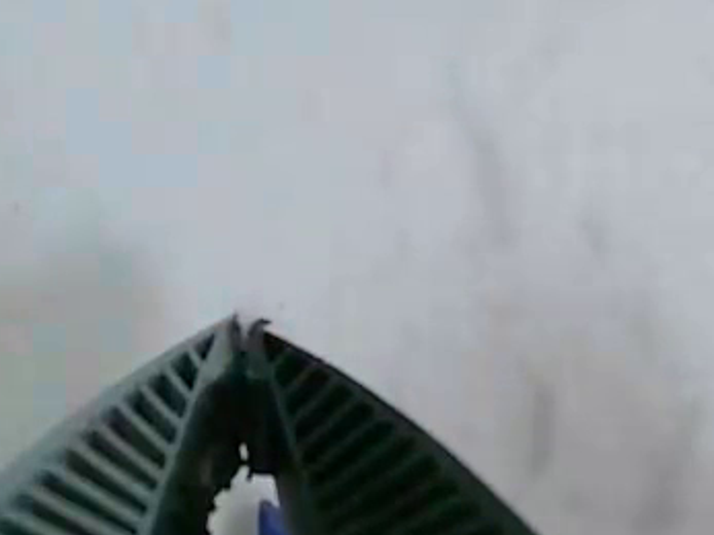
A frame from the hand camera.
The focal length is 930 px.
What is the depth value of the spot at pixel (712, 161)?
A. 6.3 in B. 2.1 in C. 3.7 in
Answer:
A. 6.3 in
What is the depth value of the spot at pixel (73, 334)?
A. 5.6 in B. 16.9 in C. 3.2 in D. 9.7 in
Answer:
A. 5.6 in
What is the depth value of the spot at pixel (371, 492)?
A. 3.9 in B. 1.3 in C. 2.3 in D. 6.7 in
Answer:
A. 3.9 in
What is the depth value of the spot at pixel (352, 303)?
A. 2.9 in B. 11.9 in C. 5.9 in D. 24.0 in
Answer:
C. 5.9 in
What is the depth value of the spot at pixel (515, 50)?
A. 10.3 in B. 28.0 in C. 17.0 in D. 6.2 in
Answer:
D. 6.2 in
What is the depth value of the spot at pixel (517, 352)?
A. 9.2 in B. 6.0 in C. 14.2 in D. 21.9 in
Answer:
B. 6.0 in
